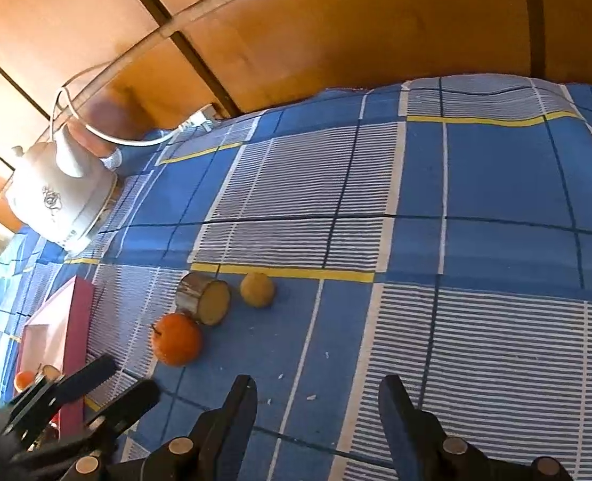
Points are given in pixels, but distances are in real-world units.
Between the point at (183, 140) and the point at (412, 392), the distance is 43.5 cm.
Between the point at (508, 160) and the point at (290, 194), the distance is 17.9 cm.
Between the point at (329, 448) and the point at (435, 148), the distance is 22.8 cm.
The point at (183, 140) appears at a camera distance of 44.6 cm.
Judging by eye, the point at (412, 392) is 15.3 cm from the camera.
